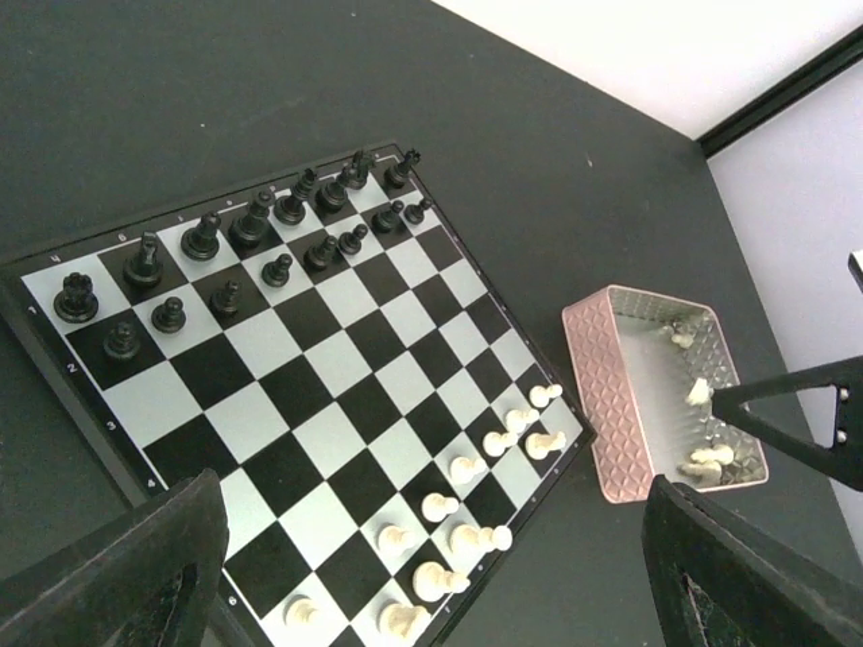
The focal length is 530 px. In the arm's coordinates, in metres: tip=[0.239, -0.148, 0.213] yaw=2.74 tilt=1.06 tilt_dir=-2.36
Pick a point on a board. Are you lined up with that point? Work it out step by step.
Board: at (331, 401)
Where the gripper would land if it went straight down: (205, 567)
Offset right in the picture ~ 0.050 m
Offset up in the picture ~ 0.089 m
Picture right, in the arm's axes = (cos(yaw), sin(yaw)) = (cos(2.74), sin(2.74)) = (-0.920, 0.391)
Picture up, in the arm's axes = (-sin(yaw), cos(yaw)) = (-0.391, -0.920)
Move = offset right * picture right + offset up * picture up = 0.050 * (-0.920, 0.391) + 0.089 * (-0.391, -0.920) = (-0.081, -0.062) m
New position = tip + move = (0.239, -0.148) + (-0.081, -0.062) = (0.158, -0.210) m
Distance to move = sqrt((-0.081)**2 + (-0.062)**2) = 0.102 m
Lined up (within 0.02 m)? 0.102 >= 0.02, so no
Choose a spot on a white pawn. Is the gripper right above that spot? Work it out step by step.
White pawn: at (438, 506)
Where the gripper would land if it went straight down: (205, 567)
Offset right in the picture ~ 0.119 m
Offset up in the picture ~ 0.037 m
Picture right, in the arm's axes = (cos(yaw), sin(yaw)) = (cos(2.74), sin(2.74)) = (-0.920, 0.391)
Picture up, in the arm's axes = (-sin(yaw), cos(yaw)) = (-0.391, -0.920)
Move = offset right * picture right + offset up * picture up = 0.119 * (-0.920, 0.391) + 0.037 * (-0.391, -0.920) = (-0.124, 0.012) m
New position = tip + move = (0.239, -0.148) + (-0.124, 0.012) = (0.115, -0.136) m
Distance to move = sqrt((-0.124)**2 + 0.012**2) = 0.125 m
Lined up (within 0.02 m)? 0.125 >= 0.02, so no
